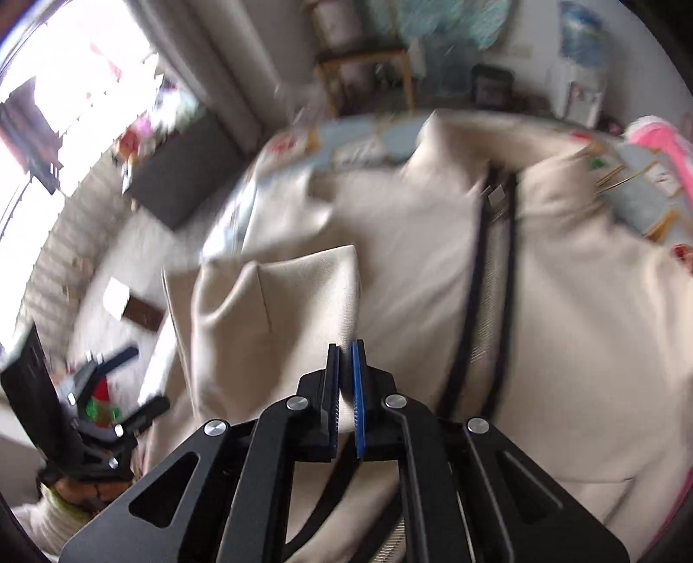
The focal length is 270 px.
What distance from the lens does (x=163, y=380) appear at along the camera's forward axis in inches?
8.67

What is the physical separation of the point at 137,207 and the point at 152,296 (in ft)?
3.745

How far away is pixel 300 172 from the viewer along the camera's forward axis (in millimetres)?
324

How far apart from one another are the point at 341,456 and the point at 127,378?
4.395ft

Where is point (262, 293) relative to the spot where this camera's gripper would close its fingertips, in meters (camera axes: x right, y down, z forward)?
(-0.055, -0.032, 0.043)

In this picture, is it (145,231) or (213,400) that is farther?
(145,231)

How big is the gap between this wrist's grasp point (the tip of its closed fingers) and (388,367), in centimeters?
6.5

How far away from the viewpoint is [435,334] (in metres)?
0.184

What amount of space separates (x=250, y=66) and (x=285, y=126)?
44.5 centimetres

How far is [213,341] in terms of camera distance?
15.9cm

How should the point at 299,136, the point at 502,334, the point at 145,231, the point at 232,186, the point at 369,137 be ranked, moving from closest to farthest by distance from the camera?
the point at 502,334 → the point at 369,137 → the point at 299,136 → the point at 232,186 → the point at 145,231

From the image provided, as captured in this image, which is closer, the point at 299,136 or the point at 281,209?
the point at 281,209

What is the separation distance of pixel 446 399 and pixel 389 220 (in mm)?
164

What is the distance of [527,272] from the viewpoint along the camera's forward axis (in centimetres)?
18.5

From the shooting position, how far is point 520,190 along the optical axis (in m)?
0.202

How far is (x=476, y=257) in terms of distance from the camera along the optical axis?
200 mm

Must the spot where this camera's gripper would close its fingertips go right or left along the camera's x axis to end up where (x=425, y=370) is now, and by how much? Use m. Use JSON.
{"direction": "right", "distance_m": 0.057}

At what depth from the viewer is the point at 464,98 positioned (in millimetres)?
1074

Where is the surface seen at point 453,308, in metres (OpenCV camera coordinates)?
(0.084, 0.016, 0.191)

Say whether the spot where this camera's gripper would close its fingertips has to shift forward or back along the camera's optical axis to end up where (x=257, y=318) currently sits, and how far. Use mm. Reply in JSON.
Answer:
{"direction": "forward", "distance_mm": 41}

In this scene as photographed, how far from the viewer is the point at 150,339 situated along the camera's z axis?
0.978 metres

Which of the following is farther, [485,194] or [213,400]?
[485,194]

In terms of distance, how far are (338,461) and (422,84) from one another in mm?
1738

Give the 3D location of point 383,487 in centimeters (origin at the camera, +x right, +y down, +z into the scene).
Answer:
(2.7, 13.5, 14.2)

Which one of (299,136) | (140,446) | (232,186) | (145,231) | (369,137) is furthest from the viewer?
(145,231)

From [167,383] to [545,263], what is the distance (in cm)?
37.1

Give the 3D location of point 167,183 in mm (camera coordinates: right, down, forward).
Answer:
(-864, -509, 1039)
